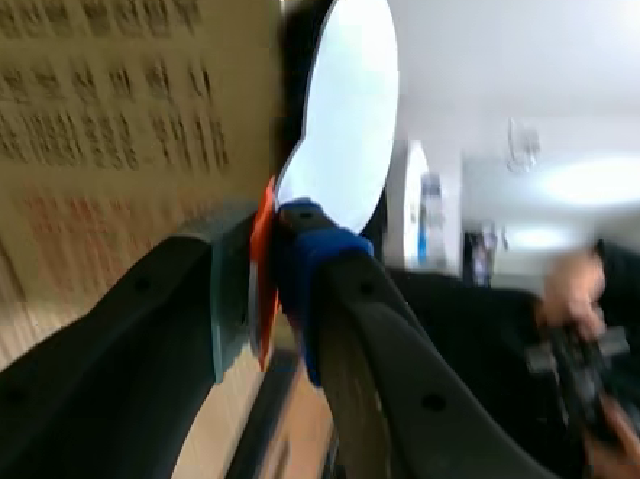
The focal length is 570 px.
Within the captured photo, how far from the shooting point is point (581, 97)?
216.2 cm

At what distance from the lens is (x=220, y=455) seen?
0.391 meters

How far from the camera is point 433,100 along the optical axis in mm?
2387

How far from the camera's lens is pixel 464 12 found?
173.0 centimetres

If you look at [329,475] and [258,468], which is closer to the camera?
[258,468]

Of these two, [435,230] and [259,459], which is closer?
[259,459]

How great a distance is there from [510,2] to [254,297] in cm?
179.0

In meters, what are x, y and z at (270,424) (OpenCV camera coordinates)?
(-0.042, 0.154, 0.481)

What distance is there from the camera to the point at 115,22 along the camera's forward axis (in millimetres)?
124

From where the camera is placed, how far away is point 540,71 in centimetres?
202.0

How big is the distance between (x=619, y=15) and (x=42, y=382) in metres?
1.930

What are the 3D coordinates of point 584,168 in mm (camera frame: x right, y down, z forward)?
(1121, -301, 2367)

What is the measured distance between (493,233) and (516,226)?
0.410 ft

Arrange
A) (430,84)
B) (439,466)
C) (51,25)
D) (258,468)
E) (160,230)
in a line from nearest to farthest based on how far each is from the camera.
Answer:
(439,466) < (51,25) < (160,230) < (258,468) < (430,84)

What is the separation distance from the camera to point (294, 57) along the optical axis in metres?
0.124

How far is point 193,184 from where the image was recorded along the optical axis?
0.144 m

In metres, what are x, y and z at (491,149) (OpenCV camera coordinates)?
(0.760, -0.399, 2.480)

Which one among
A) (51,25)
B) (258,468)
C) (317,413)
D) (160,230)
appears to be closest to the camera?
(51,25)

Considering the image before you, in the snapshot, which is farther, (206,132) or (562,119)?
(562,119)

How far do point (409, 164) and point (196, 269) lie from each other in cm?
214.2

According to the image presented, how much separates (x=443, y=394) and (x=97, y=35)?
0.358 feet

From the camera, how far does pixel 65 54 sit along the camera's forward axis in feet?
0.434

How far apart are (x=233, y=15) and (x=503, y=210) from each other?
2848 millimetres
